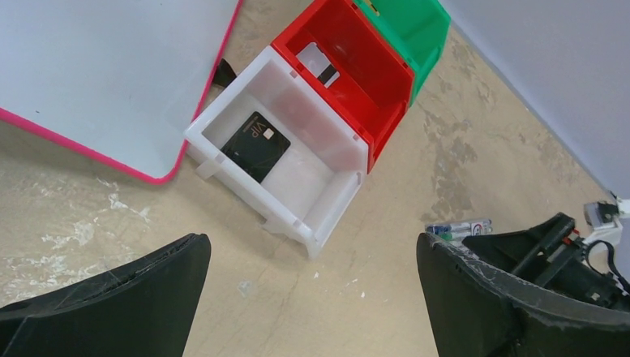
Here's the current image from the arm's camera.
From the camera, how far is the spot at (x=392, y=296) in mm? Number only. 450
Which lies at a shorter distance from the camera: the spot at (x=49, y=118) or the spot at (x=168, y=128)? spot at (x=49, y=118)
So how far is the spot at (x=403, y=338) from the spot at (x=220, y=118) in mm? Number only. 357
